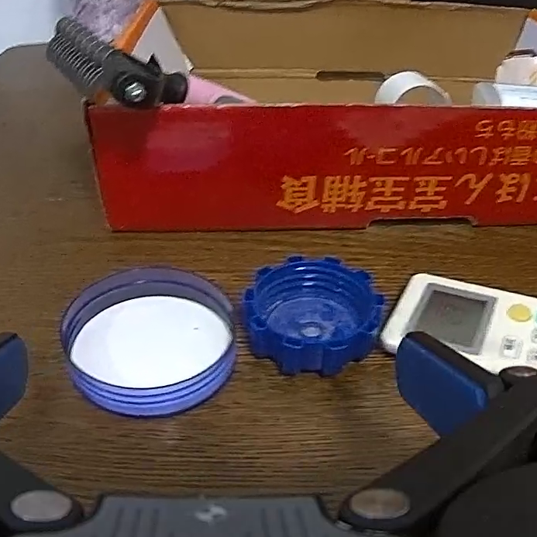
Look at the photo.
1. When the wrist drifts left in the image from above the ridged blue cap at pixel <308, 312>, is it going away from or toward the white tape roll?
Away from.
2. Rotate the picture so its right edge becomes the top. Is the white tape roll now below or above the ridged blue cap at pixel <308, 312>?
Above.
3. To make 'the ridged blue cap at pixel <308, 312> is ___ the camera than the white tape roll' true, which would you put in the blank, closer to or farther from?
Closer to.
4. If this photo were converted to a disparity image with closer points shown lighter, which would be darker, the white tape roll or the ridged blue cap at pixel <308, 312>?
The white tape roll.
